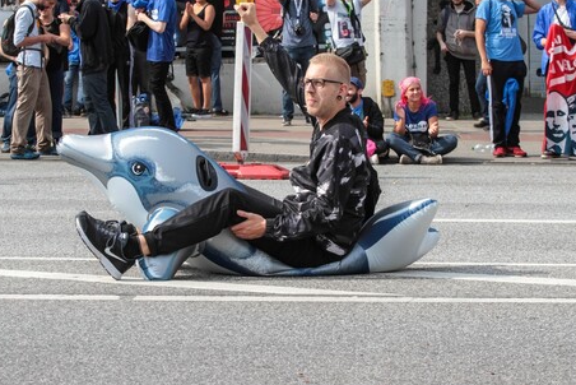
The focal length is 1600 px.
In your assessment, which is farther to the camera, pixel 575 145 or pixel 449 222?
pixel 575 145

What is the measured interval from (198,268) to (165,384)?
108 inches

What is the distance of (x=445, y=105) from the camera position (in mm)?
23788

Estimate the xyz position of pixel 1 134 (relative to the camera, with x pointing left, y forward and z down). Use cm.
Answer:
(333, 1857, -67)

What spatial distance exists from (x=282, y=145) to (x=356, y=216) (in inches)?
398

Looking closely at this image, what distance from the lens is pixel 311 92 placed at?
867 centimetres

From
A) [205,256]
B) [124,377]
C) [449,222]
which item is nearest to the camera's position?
[124,377]

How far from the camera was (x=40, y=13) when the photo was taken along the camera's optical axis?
56.5 feet

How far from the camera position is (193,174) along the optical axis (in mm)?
8789

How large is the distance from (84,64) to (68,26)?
0.45 metres

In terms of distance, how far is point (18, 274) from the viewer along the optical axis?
9.06 metres

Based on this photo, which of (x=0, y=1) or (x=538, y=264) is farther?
(x=0, y=1)

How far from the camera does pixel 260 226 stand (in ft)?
27.9

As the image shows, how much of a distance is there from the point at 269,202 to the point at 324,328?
1.32 meters

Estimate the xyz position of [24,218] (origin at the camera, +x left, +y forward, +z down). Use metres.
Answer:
(1.96, 11.89, 0.19)

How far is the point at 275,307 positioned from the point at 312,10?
1283 cm

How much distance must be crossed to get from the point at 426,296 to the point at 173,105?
50.5ft

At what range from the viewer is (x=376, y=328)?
753cm

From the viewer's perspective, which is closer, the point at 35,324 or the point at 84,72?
the point at 35,324

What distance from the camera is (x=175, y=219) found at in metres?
8.48

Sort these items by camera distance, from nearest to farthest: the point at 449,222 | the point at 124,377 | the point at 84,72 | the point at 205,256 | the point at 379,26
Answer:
the point at 124,377 < the point at 205,256 < the point at 449,222 < the point at 84,72 < the point at 379,26

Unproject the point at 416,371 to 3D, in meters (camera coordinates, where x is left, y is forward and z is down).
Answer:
(-0.53, 6.68, 0.74)

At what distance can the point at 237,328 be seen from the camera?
753 cm
